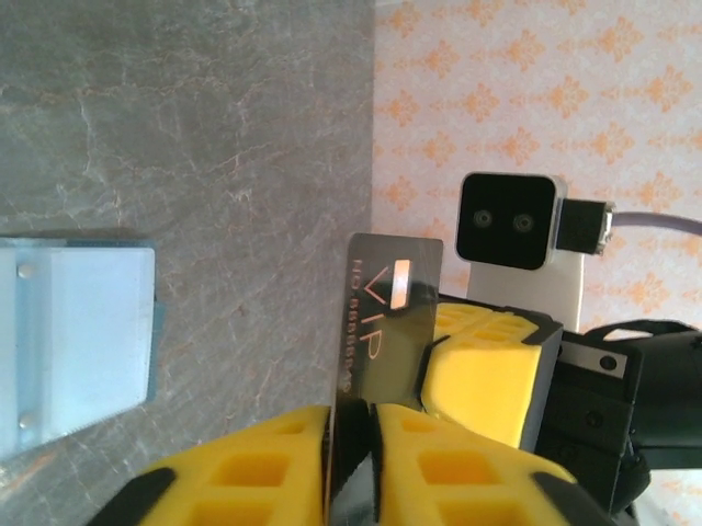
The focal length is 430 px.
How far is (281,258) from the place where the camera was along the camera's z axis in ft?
1.428

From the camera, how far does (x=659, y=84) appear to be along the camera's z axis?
23.03 inches

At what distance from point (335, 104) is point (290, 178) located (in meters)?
0.151

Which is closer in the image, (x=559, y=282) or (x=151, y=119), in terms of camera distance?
(x=559, y=282)

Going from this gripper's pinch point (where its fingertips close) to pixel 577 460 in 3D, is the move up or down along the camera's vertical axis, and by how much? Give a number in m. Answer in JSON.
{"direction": "down", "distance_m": 0.039}

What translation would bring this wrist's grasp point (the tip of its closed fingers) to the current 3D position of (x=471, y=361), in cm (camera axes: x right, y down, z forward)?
(3.4, -0.7, 2.8)

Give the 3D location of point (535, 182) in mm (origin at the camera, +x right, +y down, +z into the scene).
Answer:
(80, -34, 181)

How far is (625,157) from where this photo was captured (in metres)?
0.606

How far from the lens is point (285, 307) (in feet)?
1.481

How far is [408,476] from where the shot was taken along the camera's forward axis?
6.2cm

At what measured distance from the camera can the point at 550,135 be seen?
0.639m

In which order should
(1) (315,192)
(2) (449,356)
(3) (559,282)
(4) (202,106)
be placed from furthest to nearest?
(1) (315,192), (4) (202,106), (3) (559,282), (2) (449,356)

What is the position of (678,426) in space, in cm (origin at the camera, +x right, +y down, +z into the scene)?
(16.2, 7.9, 20.8)

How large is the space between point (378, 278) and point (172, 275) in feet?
0.802

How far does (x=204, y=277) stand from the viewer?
1.078ft

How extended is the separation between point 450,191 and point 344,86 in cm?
24.7

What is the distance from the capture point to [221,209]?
0.342 metres

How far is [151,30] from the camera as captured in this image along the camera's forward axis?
0.268 m

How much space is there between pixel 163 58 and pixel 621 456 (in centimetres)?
32.3

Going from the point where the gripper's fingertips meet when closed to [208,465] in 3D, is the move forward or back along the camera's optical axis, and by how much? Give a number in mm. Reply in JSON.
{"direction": "back", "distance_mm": 29}

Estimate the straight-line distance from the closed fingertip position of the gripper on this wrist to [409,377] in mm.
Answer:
23

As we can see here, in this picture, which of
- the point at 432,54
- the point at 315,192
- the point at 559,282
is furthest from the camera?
the point at 432,54

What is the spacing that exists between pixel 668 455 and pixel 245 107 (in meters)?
0.372

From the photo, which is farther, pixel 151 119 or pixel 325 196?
pixel 325 196

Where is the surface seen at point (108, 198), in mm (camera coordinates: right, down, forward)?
(-137, -38, 247)

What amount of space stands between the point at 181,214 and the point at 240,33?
164 millimetres

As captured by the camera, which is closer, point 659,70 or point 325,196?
point 325,196
